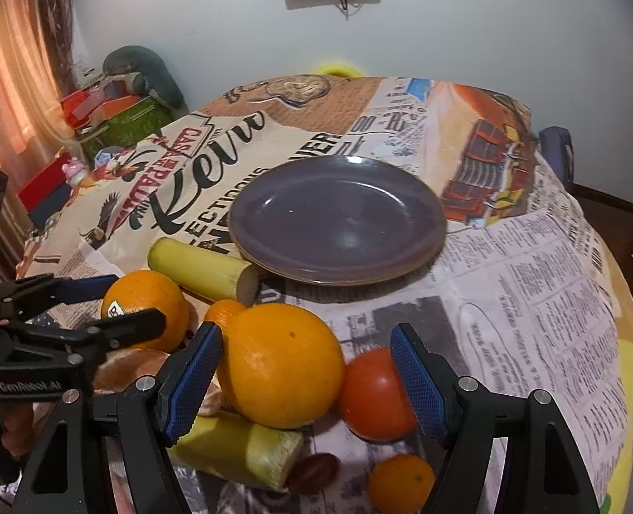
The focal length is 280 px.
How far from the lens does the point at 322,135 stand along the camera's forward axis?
39.6 centimetres

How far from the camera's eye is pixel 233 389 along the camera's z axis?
0.365ft

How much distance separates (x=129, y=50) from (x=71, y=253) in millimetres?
1487

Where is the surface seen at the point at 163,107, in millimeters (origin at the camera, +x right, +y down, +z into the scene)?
(-874, -866, 1272)

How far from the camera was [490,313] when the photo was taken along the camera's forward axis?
0.558 ft

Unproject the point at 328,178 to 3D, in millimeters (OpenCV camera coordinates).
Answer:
(13, -85, 297)

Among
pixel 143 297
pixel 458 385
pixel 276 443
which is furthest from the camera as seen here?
pixel 143 297

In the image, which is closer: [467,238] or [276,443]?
[276,443]

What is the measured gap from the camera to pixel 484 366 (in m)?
0.147

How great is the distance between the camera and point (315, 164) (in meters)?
0.305

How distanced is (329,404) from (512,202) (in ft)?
0.901

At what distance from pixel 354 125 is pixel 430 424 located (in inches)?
16.84

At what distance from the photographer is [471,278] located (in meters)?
0.191

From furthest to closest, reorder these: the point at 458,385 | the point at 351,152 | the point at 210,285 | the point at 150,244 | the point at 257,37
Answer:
the point at 257,37 > the point at 351,152 > the point at 150,244 > the point at 210,285 > the point at 458,385

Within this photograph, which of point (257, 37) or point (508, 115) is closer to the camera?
point (508, 115)

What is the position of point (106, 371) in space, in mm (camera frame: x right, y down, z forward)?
(-120, 67, 118)

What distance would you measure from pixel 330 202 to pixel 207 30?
1.419 metres

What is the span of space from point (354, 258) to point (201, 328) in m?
0.138

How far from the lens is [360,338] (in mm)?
171

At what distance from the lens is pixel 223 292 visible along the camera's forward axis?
184 millimetres

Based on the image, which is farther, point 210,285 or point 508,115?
point 508,115

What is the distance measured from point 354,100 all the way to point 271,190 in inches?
12.20

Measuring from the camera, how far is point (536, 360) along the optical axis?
0.138m
